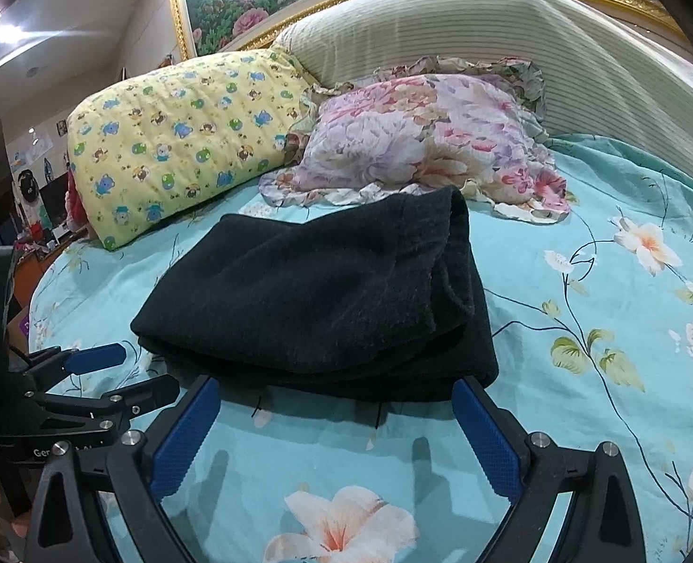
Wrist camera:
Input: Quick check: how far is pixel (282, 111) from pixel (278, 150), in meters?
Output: 0.092 m.
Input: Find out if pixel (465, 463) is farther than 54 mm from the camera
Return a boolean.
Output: True
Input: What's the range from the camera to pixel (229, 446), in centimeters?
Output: 14.5 cm.
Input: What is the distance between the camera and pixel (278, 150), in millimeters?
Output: 491 mm.
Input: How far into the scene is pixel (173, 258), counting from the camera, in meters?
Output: 0.371 m.
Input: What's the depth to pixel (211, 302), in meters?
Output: 0.175 m.
